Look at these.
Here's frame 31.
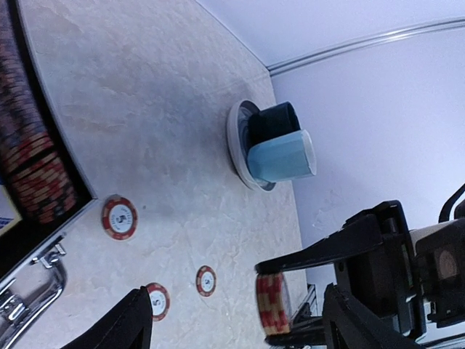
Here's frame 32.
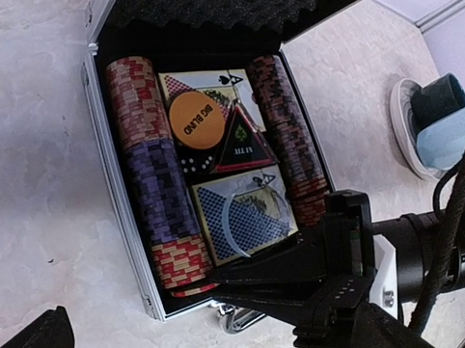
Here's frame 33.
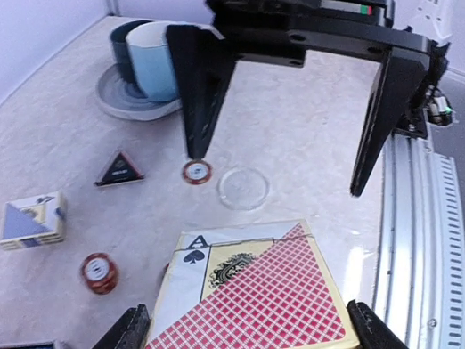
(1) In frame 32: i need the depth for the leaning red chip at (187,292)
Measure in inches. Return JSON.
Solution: {"answer_in": 8.4}
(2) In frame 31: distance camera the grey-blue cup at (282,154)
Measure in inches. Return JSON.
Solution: {"answer_in": 16.4}
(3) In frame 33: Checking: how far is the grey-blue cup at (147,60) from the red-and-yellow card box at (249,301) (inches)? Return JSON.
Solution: {"answer_in": 15.6}
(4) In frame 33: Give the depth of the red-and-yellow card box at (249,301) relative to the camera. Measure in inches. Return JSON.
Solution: {"answer_in": 3.6}
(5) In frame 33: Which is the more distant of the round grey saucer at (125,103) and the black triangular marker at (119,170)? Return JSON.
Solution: {"answer": "round grey saucer"}
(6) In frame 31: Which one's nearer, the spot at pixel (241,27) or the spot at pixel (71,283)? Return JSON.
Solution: {"answer": "spot at pixel (71,283)"}
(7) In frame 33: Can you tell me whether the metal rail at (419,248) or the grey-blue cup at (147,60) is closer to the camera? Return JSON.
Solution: {"answer": "metal rail"}
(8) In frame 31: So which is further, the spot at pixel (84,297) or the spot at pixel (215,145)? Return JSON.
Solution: {"answer": "spot at pixel (215,145)"}
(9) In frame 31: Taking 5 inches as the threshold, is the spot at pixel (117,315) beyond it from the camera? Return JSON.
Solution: {"answer": false}
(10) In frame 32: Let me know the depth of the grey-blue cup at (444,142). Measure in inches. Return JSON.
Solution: {"answer_in": 17.4}
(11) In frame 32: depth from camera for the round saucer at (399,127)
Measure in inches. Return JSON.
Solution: {"answer_in": 18.6}
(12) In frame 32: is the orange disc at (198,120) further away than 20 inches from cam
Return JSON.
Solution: {"answer": false}
